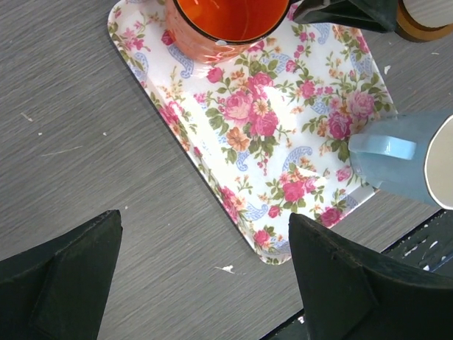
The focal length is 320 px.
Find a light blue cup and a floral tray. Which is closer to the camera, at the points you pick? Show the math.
Light blue cup: pixel (444, 151), depth ≈ 27.7 cm
Floral tray: pixel (262, 112), depth ≈ 32.1 cm
Comparison: 27.7 < 32.1
Answer: light blue cup
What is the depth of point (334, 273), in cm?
9.5
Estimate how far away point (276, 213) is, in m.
0.344
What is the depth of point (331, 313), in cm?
9.7
